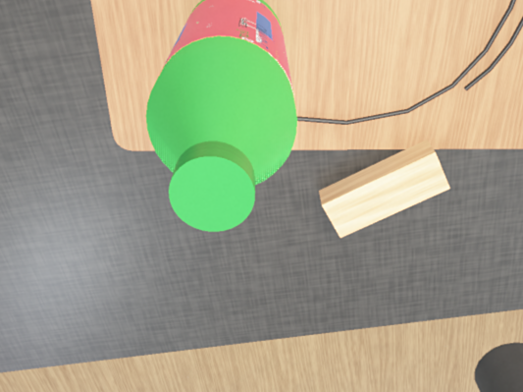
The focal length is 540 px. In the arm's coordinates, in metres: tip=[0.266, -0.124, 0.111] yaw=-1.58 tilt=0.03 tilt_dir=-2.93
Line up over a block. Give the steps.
Block: pixel (384, 189)
Where the gripper would land: (242, 175)
Gap right in the picture: about 0.096 m
Gap up in the picture: about -0.114 m
Picture right, in the arm's axes = (cos(yaw), sin(yaw)) = (cos(-1.58), sin(-1.58)) = (-0.009, -1.000)
Picture up, in the arm's axes = (-sin(yaw), cos(yaw)) = (1.000, -0.009)
Move = gap right * picture right + gap up * picture up = 0.096 * (-0.009, -1.000) + (-0.114) * (1.000, -0.009) = (-0.115, -0.095) m
New position = tip + move = (0.266, -0.124) + (-0.115, -0.095) = (0.151, -0.219) m
Distance to move = sqrt((-0.115)^2 + (-0.095)^2) = 0.149 m
Lined up already (within 0.02 m)? 0.149 >= 0.02, so no
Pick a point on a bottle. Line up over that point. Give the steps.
Bottle: pixel (223, 109)
Where the gripper would land: (242, 175)
Gap right in the picture: about -0.007 m
Gap up in the picture: about 0.011 m
Picture right, in the arm's axes = (cos(yaw), sin(yaw)) = (cos(-1.58), sin(-1.58)) = (-0.009, -1.000)
Picture up, in the arm's axes = (-sin(yaw), cos(yaw)) = (1.000, -0.009)
Move = gap right * picture right + gap up * picture up = -0.007 * (-0.009, -1.000) + 0.011 * (1.000, -0.009) = (0.011, 0.007) m
New position = tip + move = (0.266, -0.124) + (0.011, 0.007) = (0.277, -0.117) m
Distance to move = sqrt(0.011^2 + 0.007^2) = 0.013 m
Lined up already (within 0.02 m)? 0.013 < 0.02, so yes
